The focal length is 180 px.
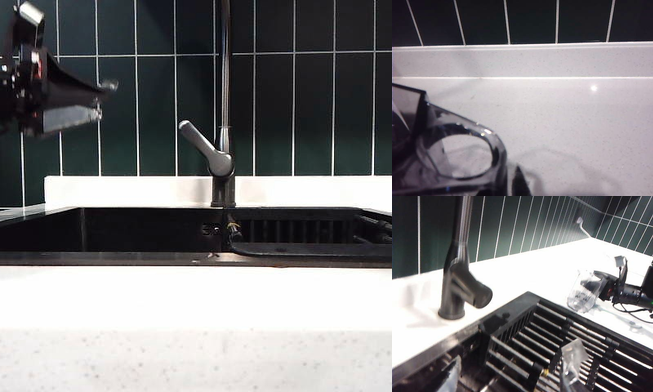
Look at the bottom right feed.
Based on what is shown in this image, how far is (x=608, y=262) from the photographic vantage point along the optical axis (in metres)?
1.209

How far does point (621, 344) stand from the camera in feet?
1.412

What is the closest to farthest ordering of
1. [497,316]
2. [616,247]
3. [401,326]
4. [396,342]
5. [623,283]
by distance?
[396,342]
[401,326]
[497,316]
[623,283]
[616,247]

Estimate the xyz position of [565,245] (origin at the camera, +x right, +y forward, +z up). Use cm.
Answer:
(24.1, 113.0, 30.0)

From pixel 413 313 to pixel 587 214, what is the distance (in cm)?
129.1

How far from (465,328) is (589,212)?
4.230 ft

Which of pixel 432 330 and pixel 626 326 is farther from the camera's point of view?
pixel 626 326

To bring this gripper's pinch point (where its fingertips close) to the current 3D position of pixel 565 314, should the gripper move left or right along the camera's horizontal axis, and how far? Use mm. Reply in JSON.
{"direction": "right", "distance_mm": 111}

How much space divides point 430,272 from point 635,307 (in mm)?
546

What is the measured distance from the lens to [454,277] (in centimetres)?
29.5

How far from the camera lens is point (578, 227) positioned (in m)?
1.248

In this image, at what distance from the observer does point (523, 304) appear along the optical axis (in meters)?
0.455

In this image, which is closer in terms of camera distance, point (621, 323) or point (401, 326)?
point (401, 326)

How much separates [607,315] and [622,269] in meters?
0.134

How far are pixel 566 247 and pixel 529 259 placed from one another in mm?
487

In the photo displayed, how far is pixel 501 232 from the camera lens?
52.1 centimetres

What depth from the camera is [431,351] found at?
0.266 m

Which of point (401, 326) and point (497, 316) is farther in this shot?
point (497, 316)

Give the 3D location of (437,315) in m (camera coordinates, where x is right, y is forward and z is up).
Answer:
(-0.163, 0.344, -0.038)

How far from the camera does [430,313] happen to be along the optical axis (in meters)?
0.343

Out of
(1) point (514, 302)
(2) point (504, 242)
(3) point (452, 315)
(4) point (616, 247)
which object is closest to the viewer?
(3) point (452, 315)

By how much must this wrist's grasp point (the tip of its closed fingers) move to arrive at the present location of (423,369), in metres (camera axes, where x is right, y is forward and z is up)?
(-0.126, 0.149, -0.060)

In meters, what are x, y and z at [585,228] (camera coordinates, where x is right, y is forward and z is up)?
(0.450, 1.418, 0.500)

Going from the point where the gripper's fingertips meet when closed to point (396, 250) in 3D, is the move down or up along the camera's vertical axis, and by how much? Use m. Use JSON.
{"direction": "up", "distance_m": 0.107}

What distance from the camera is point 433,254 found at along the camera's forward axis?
1.175 feet

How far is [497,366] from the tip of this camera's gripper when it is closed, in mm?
284

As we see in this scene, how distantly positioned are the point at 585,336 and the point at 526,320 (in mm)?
150
